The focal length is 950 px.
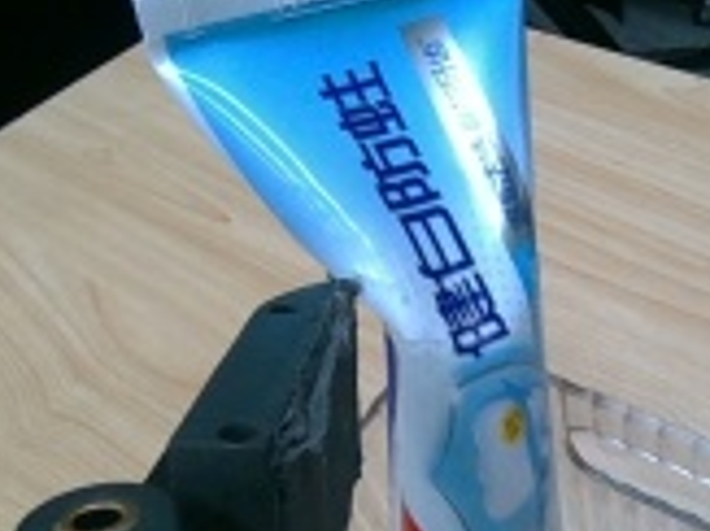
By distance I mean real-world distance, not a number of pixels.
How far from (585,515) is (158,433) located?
0.636 ft

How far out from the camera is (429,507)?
4.94 inches

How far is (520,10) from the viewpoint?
134 millimetres

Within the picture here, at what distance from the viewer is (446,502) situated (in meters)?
0.124

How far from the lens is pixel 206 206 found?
1.390 ft

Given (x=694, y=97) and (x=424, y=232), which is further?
(x=694, y=97)

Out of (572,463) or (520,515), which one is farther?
(572,463)

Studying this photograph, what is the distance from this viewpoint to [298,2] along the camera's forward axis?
12.5 cm

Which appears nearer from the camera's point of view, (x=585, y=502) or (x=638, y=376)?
(x=585, y=502)

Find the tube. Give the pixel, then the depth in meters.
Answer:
[433,198], 0.125 meters

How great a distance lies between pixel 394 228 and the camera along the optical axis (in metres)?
0.118

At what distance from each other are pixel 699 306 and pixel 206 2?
235 millimetres

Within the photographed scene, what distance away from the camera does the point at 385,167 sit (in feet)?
0.408

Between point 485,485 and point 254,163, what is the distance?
51mm

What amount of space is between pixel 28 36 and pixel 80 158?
34.3 centimetres

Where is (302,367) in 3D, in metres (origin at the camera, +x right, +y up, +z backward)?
(-0.004, -0.009, -0.086)

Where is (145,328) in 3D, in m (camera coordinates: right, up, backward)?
(-0.079, -0.025, -0.376)

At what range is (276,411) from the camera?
0.078m
